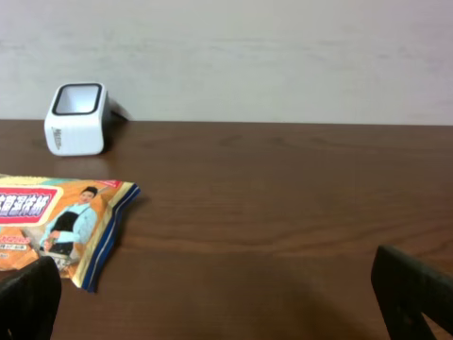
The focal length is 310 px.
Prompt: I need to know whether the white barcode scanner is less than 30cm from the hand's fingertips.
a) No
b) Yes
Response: a

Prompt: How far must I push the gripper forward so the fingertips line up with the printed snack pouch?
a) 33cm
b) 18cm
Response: b

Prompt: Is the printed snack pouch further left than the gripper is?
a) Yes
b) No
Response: a

